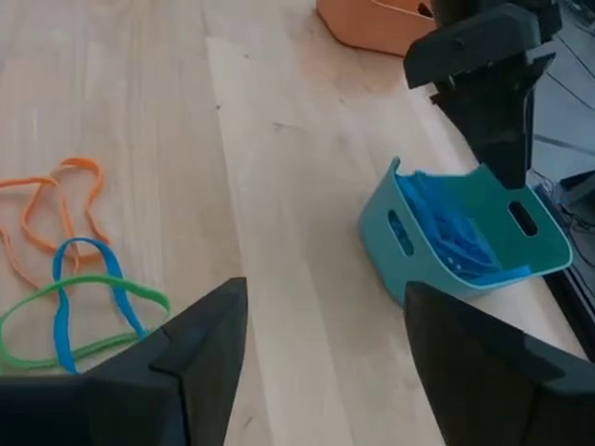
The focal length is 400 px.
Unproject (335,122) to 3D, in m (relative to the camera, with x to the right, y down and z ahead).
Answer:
(0.035, -0.093, 0.373)

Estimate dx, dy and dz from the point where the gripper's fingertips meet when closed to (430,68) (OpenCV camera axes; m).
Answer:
(0.054, -0.091, 0.079)

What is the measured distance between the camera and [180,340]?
68 mm

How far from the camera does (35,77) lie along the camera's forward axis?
254mm

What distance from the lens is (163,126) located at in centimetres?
27.9

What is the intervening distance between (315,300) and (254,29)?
29.0 cm

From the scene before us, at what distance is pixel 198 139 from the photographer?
0.287 meters

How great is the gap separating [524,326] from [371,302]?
0.499ft

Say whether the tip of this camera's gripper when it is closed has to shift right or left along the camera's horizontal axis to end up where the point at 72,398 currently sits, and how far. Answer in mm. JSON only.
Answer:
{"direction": "left", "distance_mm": 28}

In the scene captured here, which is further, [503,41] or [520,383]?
[503,41]

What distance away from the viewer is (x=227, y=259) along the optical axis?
0.244m

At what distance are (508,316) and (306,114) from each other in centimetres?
24.2

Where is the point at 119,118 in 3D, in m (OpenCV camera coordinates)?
(-0.119, -0.070, 0.266)

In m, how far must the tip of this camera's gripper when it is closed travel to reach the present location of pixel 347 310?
0.160

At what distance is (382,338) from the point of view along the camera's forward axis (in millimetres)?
263

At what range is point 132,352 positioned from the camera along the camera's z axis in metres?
0.063

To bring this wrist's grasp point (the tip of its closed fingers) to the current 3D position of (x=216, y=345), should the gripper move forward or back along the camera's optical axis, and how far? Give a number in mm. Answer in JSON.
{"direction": "back", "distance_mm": 32}

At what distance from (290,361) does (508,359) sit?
17.4 cm

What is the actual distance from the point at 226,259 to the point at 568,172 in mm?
3112

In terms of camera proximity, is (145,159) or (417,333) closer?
(417,333)

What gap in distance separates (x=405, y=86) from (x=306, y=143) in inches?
8.17

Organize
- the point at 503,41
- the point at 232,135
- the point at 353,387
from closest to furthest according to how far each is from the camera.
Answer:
the point at 503,41
the point at 353,387
the point at 232,135

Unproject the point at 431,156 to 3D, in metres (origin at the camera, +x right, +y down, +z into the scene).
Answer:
(0.138, -0.068, 0.415)

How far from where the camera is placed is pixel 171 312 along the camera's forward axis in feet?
0.692

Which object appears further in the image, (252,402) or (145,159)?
(145,159)

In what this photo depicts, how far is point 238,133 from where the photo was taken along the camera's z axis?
0.308 meters

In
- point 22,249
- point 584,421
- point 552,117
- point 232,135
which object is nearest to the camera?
point 584,421
